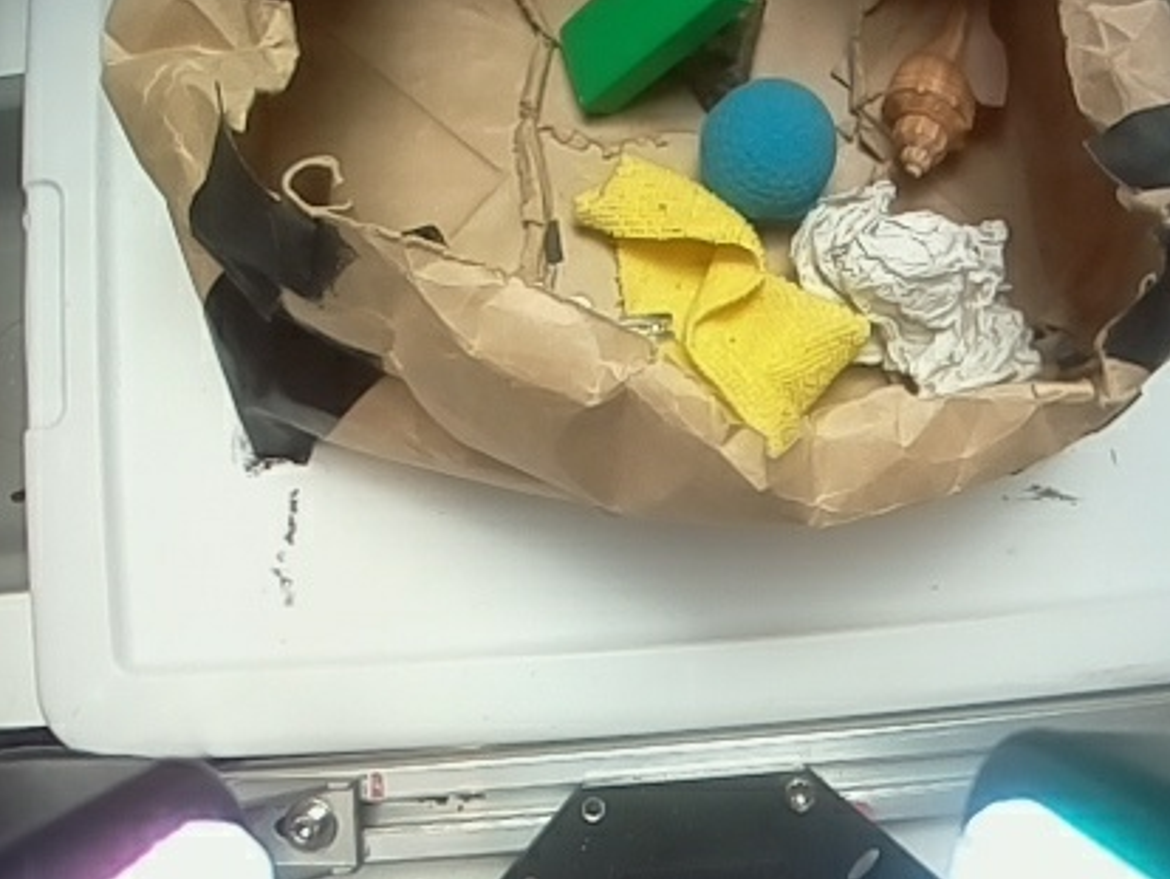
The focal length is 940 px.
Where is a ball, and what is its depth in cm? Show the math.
Position in the image: (770, 145)
Endpoints: (729, 205), (810, 89)
Size in pixels = √((810 − 729)² + (205 − 89)²) = 141 px
Real size ≈ 4.1 cm
Distance from the camera = focal length × real size / size in pixels = 940 × 4.1 / 141 = 27.3 cm
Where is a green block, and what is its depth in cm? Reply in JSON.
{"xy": [659, 7], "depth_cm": 27.3}
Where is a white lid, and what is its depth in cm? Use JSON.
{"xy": [659, 561], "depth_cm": 28.6}
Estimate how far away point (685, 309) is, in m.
0.286
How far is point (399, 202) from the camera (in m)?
0.300
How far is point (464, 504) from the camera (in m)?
0.289
